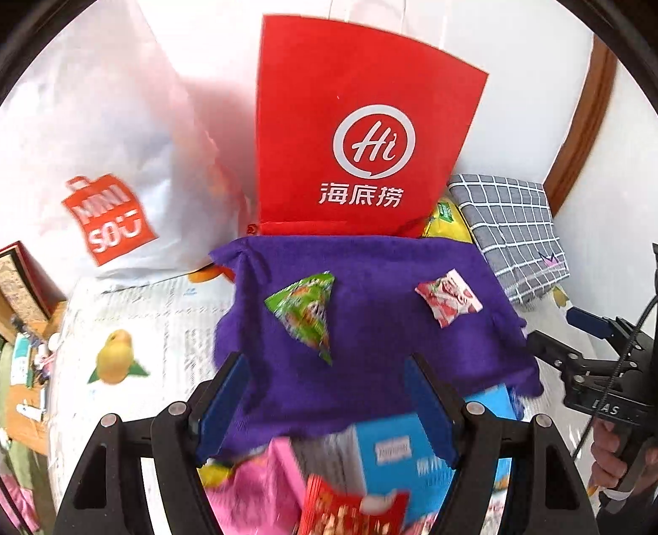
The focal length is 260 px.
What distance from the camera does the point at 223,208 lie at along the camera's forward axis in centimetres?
26.0

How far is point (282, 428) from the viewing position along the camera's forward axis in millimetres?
160

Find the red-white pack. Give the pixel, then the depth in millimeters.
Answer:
(448,297), 293 millimeters

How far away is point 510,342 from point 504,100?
0.42 metres

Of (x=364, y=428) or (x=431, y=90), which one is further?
(x=431, y=90)

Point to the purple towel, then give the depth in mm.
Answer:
(372,354), 248 mm

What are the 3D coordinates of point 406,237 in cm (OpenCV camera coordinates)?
(10.2, -4.0, 33.0)

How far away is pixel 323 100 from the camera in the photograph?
189 mm

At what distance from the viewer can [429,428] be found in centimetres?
7.3

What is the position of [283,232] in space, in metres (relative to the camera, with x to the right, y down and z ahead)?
(-0.052, -0.041, 0.297)

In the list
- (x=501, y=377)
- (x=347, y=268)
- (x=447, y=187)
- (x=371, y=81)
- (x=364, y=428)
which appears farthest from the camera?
(x=447, y=187)

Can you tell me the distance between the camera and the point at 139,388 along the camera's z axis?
0.18 meters

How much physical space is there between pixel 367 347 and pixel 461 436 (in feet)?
0.65

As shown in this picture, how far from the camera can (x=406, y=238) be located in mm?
328

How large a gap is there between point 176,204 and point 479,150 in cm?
49.3

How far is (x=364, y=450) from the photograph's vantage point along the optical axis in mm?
139

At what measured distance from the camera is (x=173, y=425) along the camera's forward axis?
0.187 ft

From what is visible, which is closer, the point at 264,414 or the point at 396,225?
the point at 264,414

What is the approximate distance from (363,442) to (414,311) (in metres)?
0.18
